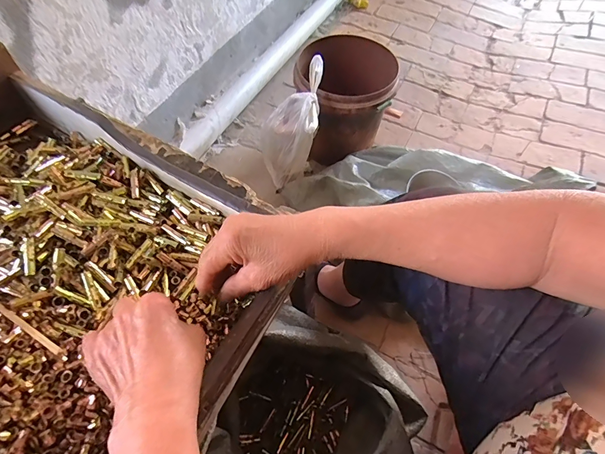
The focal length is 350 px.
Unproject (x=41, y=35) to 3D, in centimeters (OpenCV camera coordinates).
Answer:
(-41.8, -30.6, 56.8)

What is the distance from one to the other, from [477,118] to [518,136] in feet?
0.451

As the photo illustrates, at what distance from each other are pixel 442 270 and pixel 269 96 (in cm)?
97.4

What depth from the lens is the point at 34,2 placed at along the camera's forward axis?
0.541 m

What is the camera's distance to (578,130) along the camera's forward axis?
1097 mm

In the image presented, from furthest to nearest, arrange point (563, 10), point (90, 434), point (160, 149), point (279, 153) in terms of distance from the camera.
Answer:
point (563, 10), point (279, 153), point (160, 149), point (90, 434)

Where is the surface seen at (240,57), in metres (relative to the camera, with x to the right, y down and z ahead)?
(-0.190, -0.517, 1.085)

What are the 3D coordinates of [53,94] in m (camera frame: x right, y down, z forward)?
(-0.314, -0.168, 0.449)

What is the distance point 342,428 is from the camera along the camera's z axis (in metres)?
0.563

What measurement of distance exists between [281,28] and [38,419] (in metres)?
1.212

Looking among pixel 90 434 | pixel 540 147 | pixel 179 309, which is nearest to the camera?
pixel 90 434

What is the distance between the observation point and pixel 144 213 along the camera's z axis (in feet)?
1.367

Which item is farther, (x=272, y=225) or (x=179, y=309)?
(x=179, y=309)

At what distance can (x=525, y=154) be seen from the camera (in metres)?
1.063

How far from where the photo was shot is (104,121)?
43.9cm

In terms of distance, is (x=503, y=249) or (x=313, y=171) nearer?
(x=503, y=249)

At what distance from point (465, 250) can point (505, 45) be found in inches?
57.07

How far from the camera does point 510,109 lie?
3.926 feet

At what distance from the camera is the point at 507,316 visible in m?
0.352

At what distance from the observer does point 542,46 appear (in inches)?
54.24

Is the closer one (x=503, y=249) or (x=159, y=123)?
(x=503, y=249)

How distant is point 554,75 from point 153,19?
1321 mm

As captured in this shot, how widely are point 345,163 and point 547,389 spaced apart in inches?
26.17
